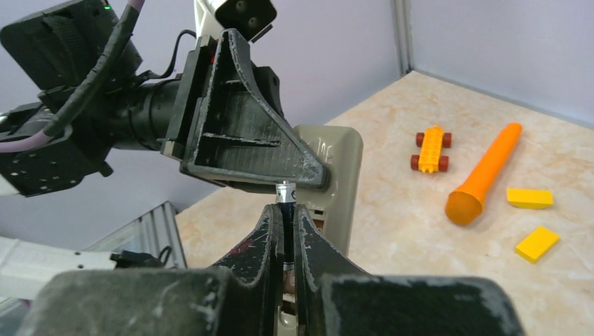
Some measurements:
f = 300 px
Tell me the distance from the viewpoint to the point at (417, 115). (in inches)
26.3 in.
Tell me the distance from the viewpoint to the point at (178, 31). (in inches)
22.4 in.
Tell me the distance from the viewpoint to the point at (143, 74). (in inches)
9.5 in.
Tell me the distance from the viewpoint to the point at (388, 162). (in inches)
23.3 in.
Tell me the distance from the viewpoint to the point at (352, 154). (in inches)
7.2 in.
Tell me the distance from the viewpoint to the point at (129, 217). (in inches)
27.9 in.
